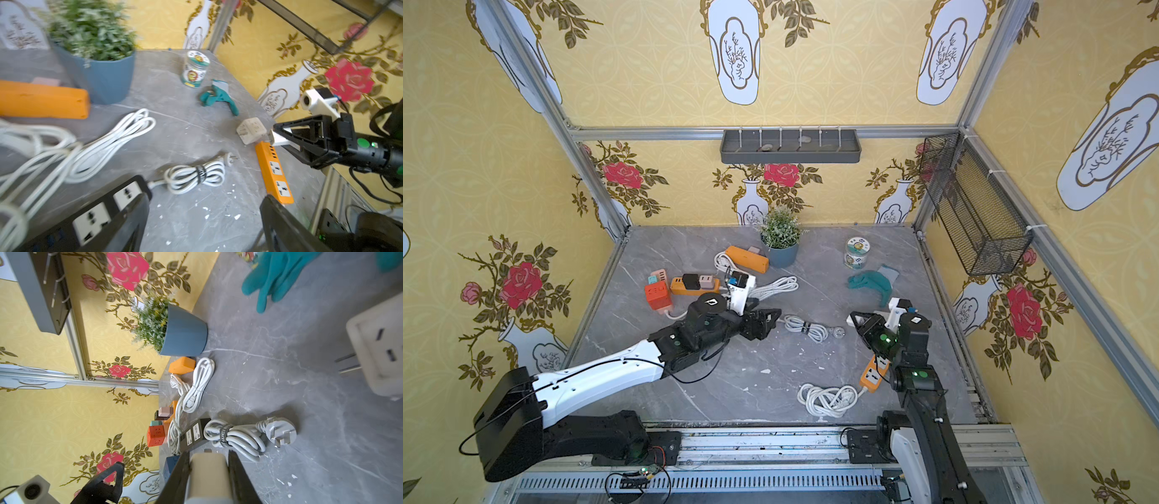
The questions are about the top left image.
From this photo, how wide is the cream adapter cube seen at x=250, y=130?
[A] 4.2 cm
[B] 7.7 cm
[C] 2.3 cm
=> B
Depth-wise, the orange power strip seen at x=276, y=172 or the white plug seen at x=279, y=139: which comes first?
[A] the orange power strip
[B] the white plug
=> B
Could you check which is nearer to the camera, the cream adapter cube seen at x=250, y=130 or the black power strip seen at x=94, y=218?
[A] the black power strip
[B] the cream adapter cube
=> A
